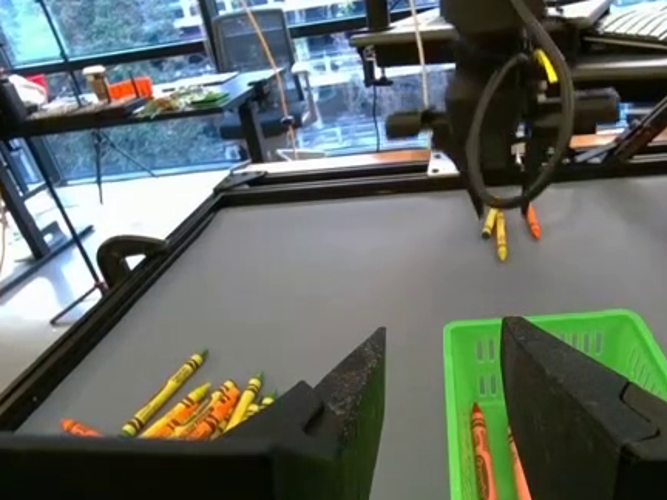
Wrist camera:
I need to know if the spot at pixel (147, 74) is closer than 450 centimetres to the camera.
Yes
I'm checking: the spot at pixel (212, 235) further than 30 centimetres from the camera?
Yes
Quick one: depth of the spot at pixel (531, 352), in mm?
That's 81 millimetres.
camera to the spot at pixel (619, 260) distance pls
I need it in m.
Approximately 0.416 metres.
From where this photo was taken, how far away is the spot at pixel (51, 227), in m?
About 2.956 metres.
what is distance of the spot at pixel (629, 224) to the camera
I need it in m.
That's 0.461 metres.
